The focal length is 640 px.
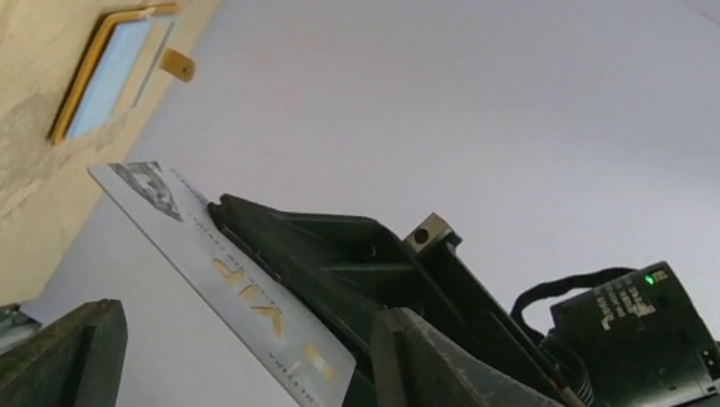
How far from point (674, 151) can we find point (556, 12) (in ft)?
0.735

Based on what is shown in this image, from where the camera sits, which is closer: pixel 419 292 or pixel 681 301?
pixel 419 292

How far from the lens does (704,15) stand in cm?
84.6

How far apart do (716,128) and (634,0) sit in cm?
18.9

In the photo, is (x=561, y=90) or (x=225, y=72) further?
(x=561, y=90)

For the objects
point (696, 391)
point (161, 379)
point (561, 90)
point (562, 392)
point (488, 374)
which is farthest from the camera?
point (561, 90)

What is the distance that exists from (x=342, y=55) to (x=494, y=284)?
0.325 meters

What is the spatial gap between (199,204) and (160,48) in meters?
0.393

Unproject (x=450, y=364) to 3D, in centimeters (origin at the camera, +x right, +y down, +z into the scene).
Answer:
(1.4, 2.5, 10.3)

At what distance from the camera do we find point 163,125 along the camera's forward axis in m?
0.719

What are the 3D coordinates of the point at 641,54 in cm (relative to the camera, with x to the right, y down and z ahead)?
(34.6, -18.5, 84.4)

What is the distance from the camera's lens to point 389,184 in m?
0.768

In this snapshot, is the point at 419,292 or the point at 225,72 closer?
the point at 419,292

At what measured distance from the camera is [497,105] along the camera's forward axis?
804 mm

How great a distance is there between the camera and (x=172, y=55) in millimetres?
580

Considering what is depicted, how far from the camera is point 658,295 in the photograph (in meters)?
0.270

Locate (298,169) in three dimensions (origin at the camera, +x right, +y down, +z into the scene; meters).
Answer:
(-0.074, -0.040, 0.747)

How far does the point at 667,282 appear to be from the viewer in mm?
272

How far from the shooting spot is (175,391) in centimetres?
70.4

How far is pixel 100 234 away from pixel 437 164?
40.2 centimetres

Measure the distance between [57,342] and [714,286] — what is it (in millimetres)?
872

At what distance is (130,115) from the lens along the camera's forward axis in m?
0.601

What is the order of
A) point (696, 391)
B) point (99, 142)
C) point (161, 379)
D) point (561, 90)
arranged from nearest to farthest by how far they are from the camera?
point (696, 391), point (99, 142), point (161, 379), point (561, 90)
